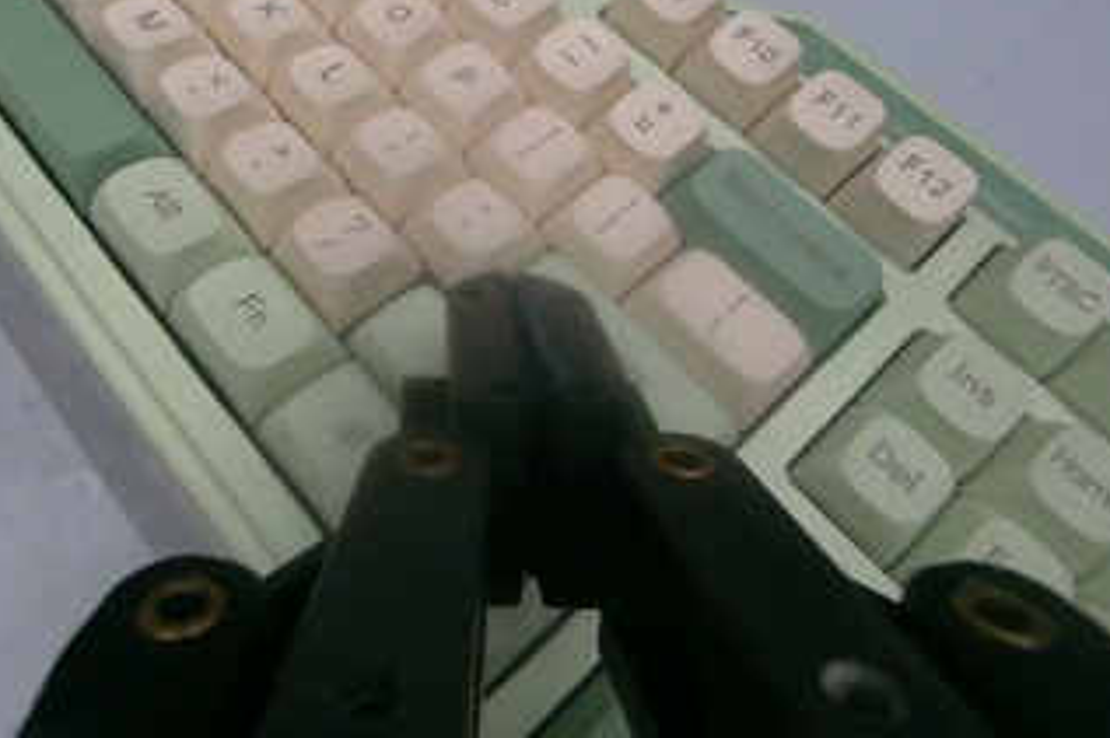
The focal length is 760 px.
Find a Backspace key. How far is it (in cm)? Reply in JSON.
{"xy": [775, 239], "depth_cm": 12.3}
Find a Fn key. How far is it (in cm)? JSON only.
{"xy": [250, 323], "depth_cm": 10.9}
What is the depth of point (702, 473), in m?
0.07
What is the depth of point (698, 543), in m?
0.06
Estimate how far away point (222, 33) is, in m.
0.14
